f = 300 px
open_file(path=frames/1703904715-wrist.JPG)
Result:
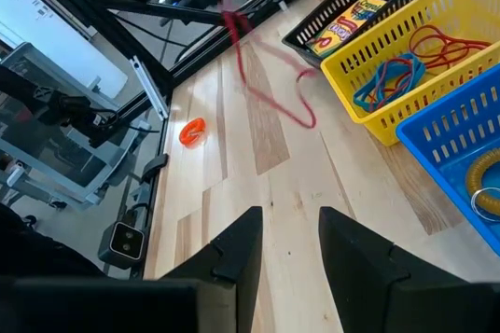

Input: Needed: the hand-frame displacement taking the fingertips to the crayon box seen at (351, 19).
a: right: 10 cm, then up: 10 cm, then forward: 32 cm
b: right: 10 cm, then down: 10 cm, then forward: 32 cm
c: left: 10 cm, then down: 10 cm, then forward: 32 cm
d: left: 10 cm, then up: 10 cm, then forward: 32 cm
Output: a
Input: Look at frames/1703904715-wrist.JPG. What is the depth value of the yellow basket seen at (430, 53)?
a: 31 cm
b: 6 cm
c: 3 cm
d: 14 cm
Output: a
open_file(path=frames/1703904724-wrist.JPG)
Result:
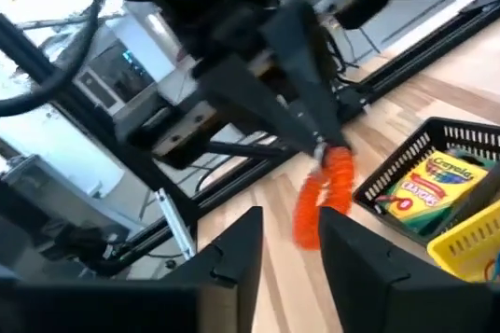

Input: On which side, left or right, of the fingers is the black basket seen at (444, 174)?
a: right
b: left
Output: a
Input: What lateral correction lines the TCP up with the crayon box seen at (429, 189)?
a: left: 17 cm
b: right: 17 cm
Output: b
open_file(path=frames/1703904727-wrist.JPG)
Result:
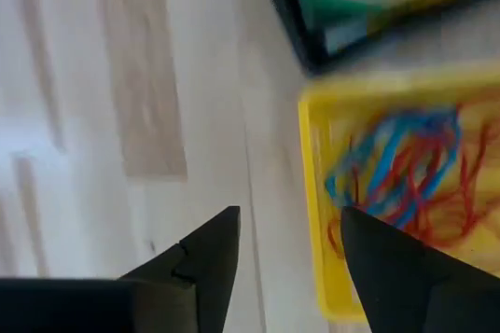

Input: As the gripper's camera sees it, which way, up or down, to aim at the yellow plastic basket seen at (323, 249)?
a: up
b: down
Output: b
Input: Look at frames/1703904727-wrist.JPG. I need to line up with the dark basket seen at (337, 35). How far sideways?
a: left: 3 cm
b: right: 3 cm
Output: b
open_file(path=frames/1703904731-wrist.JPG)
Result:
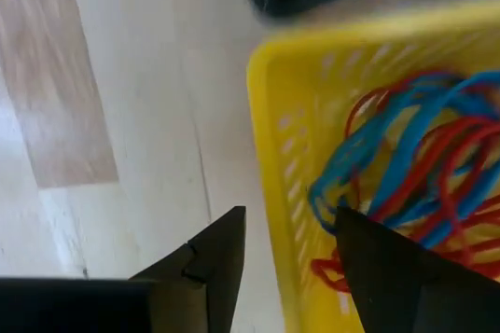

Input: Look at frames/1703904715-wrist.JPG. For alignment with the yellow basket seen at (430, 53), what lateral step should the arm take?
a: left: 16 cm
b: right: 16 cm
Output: b
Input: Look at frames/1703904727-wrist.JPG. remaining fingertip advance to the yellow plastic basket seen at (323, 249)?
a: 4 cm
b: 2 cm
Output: a
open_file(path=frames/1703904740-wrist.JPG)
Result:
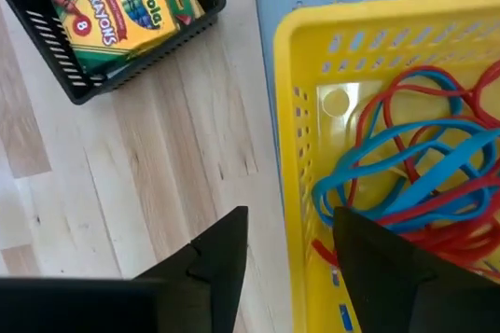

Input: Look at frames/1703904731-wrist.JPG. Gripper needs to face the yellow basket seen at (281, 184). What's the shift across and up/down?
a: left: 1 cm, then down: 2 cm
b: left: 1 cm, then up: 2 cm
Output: b
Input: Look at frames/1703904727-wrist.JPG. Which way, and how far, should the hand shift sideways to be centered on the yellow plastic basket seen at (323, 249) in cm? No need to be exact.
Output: Right: 2 cm
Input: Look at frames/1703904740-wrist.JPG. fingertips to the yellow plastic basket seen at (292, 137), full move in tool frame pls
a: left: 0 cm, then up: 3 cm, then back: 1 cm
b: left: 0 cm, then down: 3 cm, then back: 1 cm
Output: a
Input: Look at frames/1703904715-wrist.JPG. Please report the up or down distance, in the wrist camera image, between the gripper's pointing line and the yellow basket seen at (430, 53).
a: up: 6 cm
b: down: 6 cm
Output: a
